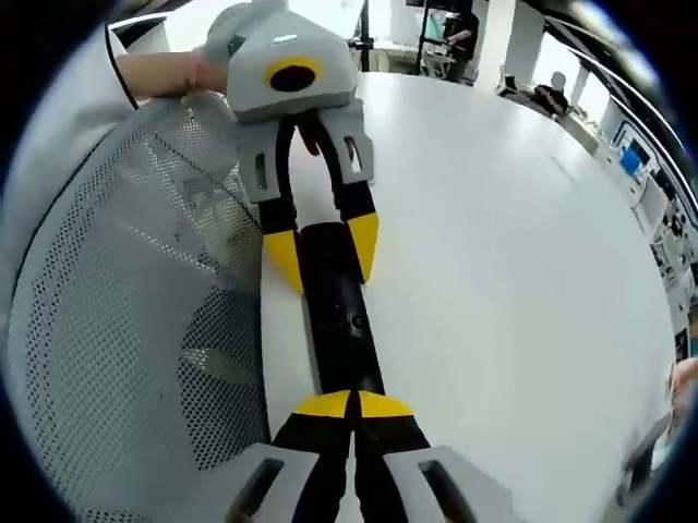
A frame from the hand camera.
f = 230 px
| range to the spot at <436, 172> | 23.6 cm |
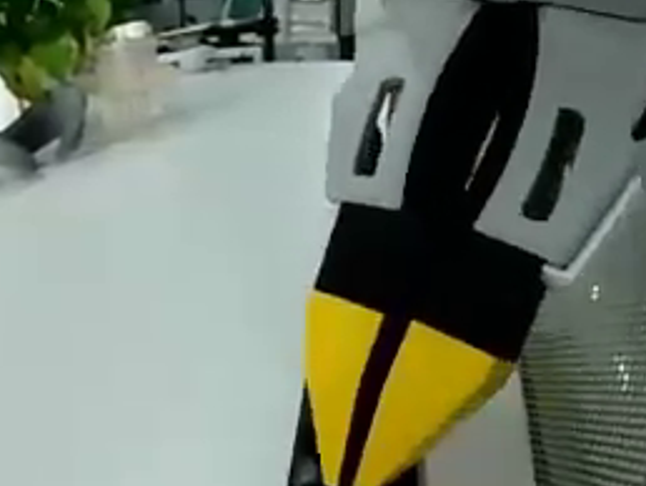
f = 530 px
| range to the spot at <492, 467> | 15.4 cm |
